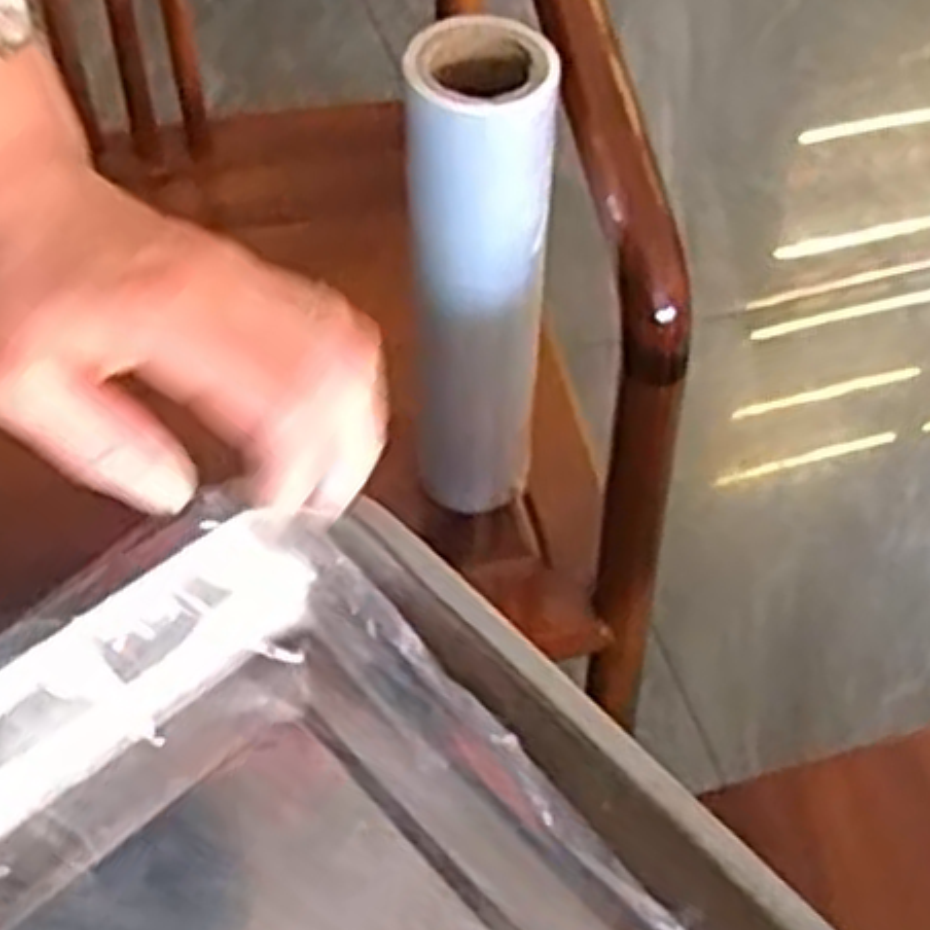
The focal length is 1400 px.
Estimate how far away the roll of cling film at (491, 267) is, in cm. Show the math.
Opposite edges: (482, 14), (482, 516)
Actual size ≈ 26.9 cm
Size in pixels = 516 - 14 = 502 px
Distance = focal length × actual size / size in pixels = 1400 × 26.9 / 502 = 75.0 cm
